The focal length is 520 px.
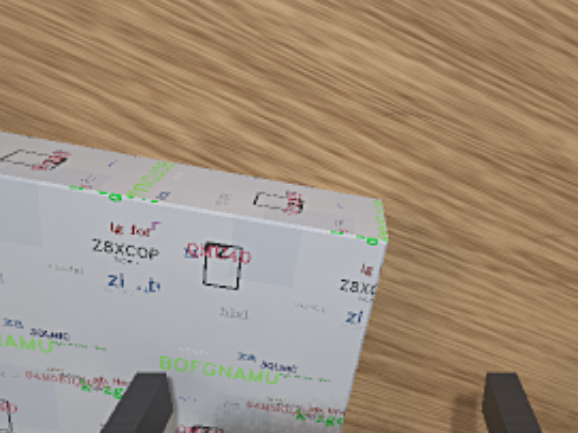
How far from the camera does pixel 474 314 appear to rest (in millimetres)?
192

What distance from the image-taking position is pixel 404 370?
0.20 metres

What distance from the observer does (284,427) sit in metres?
0.18

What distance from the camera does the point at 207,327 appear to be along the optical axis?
0.538ft

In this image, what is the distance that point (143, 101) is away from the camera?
0.573ft

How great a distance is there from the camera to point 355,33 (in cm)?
16.0

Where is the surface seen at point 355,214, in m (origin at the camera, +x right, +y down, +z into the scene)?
(0.021, 0.000, 0.162)

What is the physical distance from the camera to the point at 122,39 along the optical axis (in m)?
0.17

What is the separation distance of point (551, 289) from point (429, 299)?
0.05 m

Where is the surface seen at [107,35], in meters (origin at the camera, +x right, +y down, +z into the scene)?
(-0.052, -0.053, 0.168)

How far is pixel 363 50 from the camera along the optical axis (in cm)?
16.1
